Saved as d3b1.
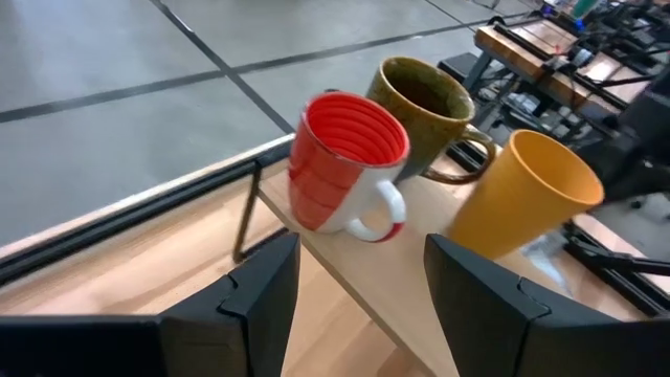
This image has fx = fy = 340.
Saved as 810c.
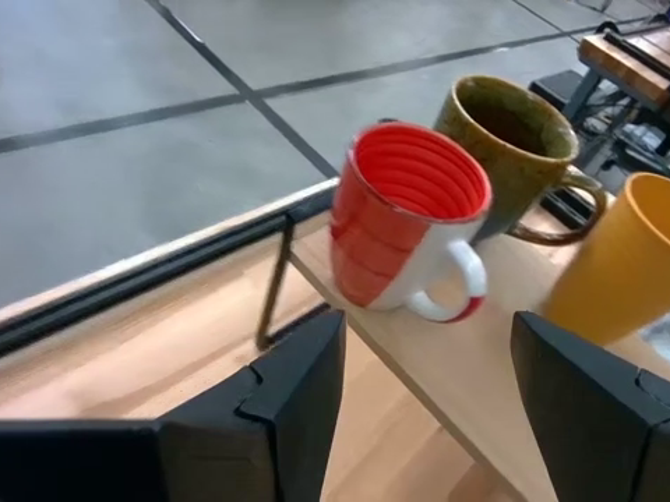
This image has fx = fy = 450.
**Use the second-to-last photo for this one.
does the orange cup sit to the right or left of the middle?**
right

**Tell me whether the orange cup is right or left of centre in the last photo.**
right

